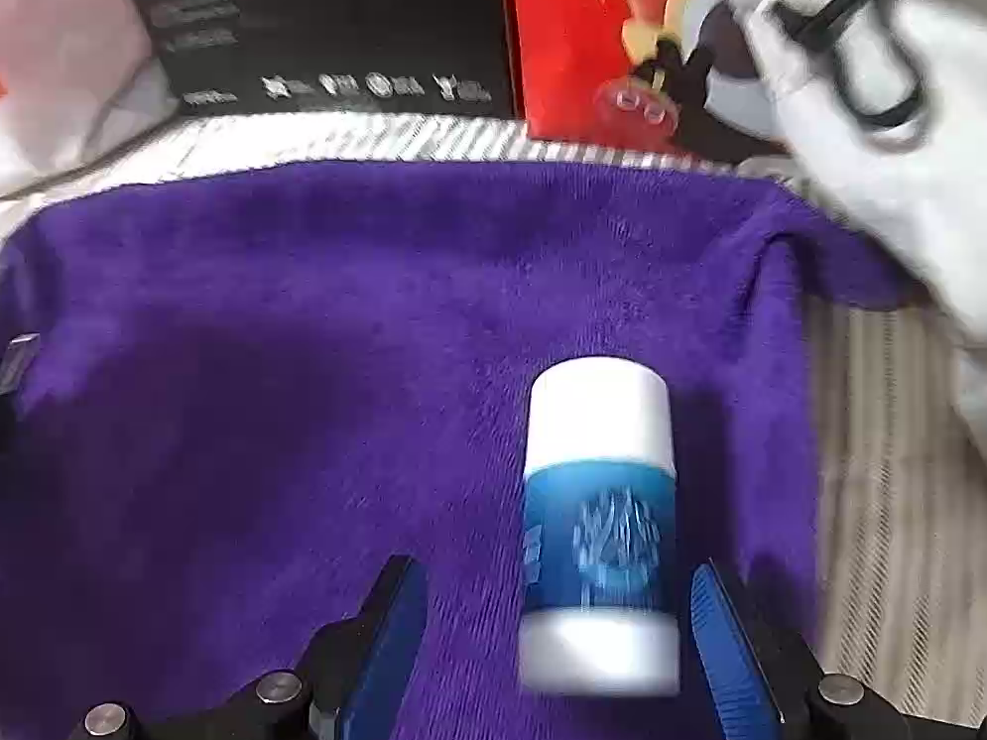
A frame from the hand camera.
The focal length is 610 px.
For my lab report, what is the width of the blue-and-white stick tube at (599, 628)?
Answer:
Approx. 0.03 m
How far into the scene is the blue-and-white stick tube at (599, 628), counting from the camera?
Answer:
Approx. 0.12 m
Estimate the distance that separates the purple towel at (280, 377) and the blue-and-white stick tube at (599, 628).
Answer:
Approx. 0.14 m
